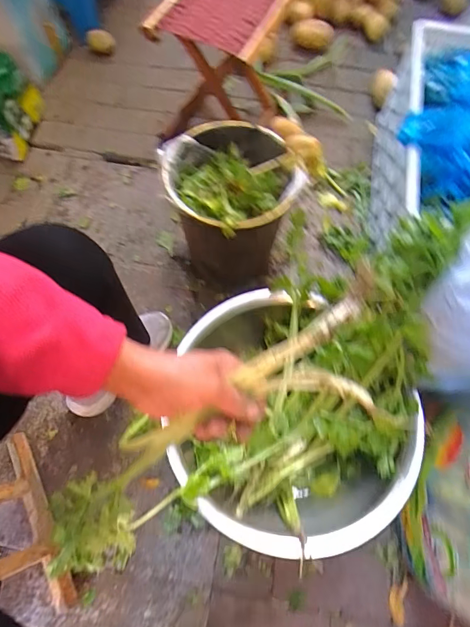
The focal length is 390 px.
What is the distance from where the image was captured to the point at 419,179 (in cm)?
79.8

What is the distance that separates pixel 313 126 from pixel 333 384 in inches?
38.73

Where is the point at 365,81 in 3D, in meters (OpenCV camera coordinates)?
(0.383, -0.682, 1.136)

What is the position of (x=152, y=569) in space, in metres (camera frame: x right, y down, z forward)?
(-0.141, 0.437, 0.661)

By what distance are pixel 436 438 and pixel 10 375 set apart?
63.4 centimetres

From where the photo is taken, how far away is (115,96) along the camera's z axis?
1157mm

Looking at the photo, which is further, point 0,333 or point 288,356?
point 288,356

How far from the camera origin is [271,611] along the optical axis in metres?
0.639

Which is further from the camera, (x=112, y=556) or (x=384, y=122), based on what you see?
(x=384, y=122)

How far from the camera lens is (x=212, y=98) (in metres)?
1.058

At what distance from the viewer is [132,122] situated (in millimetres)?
1048

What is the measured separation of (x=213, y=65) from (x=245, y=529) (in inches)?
40.37

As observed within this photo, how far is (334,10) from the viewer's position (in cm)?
120.4

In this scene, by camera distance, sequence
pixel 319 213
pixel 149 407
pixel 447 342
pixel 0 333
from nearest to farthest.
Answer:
pixel 0 333, pixel 149 407, pixel 447 342, pixel 319 213

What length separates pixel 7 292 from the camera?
30.9cm

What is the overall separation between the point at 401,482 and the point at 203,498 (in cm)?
30.1

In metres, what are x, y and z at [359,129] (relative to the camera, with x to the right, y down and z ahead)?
(0.356, -0.522, 1.101)

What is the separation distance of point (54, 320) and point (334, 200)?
849 mm

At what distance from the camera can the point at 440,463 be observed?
23.88 inches

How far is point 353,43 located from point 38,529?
4.585 ft

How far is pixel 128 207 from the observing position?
0.964 m

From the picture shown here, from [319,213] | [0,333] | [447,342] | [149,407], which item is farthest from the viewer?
[319,213]

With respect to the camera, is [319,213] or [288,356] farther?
[319,213]
